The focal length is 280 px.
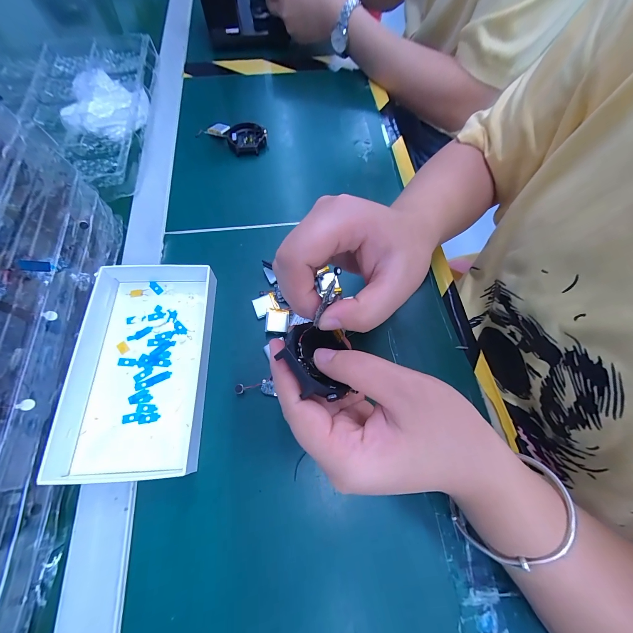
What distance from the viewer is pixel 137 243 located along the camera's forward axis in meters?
0.302

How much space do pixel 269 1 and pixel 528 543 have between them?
67.3cm

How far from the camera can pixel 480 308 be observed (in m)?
0.308

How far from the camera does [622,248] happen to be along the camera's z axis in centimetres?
17.6

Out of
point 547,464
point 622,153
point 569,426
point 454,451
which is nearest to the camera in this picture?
point 454,451

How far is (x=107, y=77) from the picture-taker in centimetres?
39.7

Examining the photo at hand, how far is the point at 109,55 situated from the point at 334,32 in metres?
0.332

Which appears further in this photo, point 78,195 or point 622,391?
point 78,195

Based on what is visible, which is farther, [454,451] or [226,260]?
[226,260]

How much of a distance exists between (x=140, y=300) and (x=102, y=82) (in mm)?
357

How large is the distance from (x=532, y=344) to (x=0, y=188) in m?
0.419

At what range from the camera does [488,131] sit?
10.31 inches

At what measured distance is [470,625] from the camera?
186 mm

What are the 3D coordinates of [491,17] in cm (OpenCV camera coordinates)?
(20.4, -34.9, 32.7)

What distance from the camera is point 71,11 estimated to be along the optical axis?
2.624 feet

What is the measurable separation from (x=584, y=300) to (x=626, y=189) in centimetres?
7.2

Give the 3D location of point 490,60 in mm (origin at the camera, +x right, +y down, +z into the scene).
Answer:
(210, -311, 339)

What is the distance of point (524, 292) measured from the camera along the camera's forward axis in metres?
0.234

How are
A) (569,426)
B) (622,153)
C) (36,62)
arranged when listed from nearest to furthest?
(622,153) < (569,426) < (36,62)

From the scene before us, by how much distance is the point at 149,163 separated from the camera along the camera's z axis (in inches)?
13.41

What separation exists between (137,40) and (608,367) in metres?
0.678

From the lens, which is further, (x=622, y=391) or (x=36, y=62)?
(x=36, y=62)

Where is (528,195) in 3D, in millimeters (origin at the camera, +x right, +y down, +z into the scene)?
(176, -100, 232)
